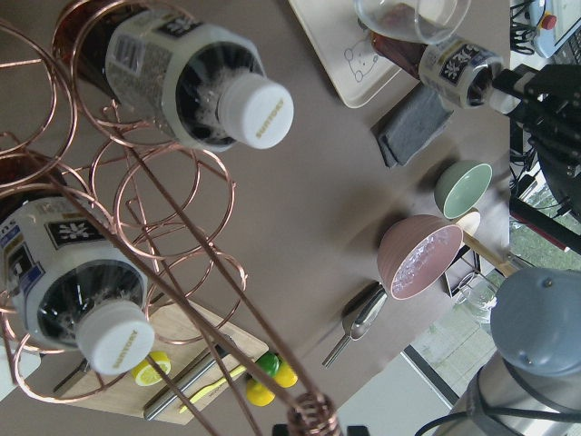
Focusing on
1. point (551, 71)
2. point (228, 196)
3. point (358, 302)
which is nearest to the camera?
point (551, 71)

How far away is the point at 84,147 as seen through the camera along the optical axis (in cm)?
44.6

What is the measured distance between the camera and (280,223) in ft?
2.312

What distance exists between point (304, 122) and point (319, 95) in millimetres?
41

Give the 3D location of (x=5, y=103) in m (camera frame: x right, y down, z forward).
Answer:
(-0.258, -0.106, 0.381)

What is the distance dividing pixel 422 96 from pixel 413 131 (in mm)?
64

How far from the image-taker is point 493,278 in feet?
3.989

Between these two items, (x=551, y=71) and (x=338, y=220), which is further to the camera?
(x=338, y=220)

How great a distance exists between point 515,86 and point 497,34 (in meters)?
0.358

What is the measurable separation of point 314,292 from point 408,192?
28.6cm

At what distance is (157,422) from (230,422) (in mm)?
255

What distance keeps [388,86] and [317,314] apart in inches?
21.41

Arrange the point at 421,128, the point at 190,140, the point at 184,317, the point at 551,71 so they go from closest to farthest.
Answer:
the point at 190,140
the point at 551,71
the point at 184,317
the point at 421,128

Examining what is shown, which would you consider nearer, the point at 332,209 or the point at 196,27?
the point at 196,27

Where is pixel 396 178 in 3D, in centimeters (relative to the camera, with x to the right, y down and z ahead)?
(20.1, -8.0, 80.8)

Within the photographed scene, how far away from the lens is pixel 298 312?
916mm

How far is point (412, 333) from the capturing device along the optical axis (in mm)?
1446

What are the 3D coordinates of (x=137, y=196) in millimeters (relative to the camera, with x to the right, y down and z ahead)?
(-182, -28, 502)

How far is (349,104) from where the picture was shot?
60.9 cm

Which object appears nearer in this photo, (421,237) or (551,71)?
(551,71)

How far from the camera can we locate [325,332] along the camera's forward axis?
1.060m

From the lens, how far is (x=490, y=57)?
1.432ft

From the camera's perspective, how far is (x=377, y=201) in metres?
0.819
